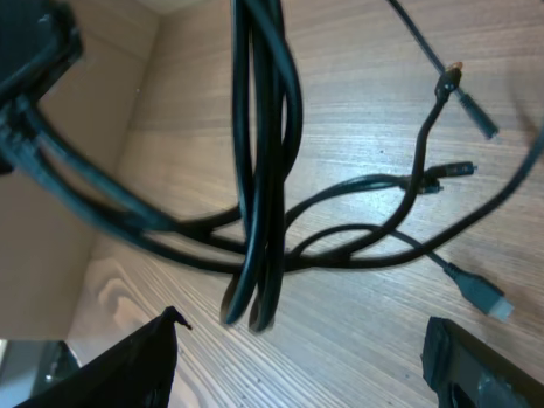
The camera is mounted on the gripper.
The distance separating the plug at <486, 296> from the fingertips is 9.5 inches.
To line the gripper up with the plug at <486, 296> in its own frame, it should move 5.4 inches to the right and 4.6 inches down.
